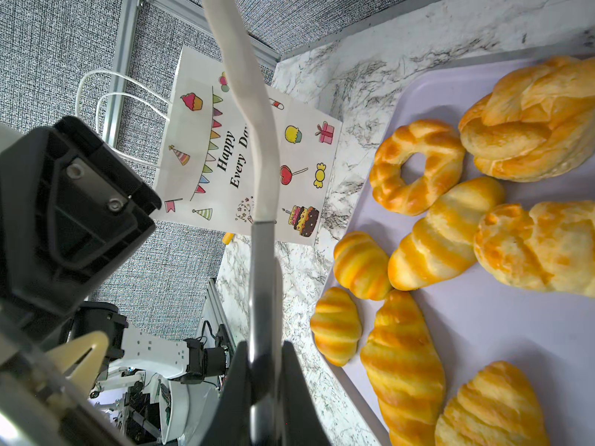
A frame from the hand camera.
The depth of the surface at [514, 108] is 21.1cm.
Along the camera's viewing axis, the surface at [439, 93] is 30.6cm out.
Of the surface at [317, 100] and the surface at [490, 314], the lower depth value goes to the surface at [490, 314].
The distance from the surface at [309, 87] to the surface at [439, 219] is 41.8cm.
